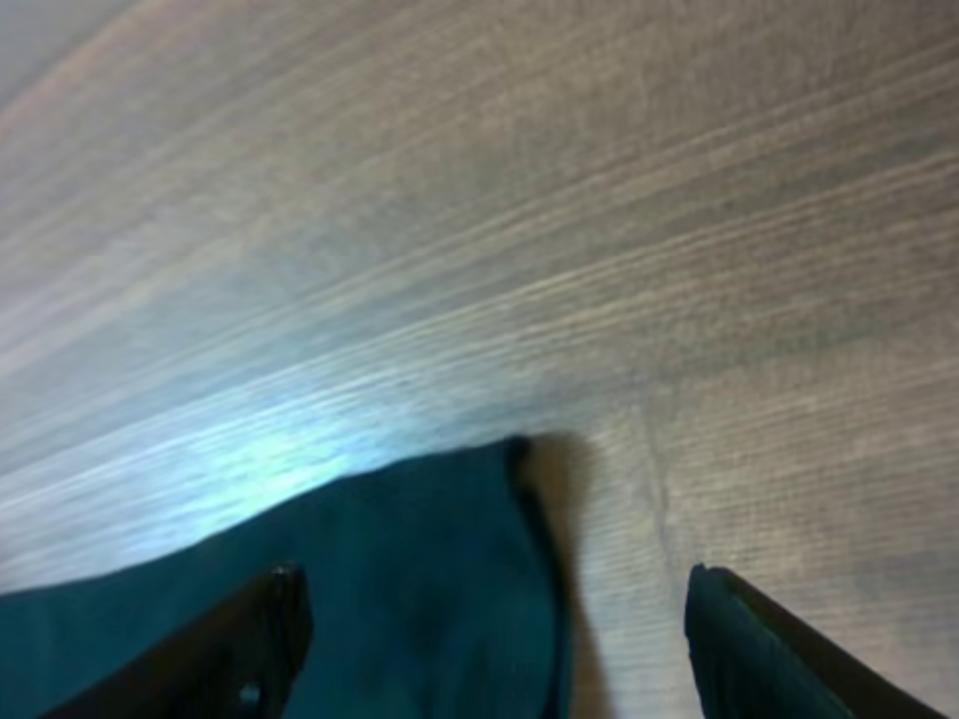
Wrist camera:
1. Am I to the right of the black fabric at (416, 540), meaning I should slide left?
Yes
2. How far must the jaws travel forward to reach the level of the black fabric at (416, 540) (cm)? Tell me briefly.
About 8.6 centimeters along the axis.
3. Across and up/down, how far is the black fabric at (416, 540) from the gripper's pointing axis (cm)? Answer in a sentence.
You'd move 2.5 centimeters to the left and 6.3 centimeters down.
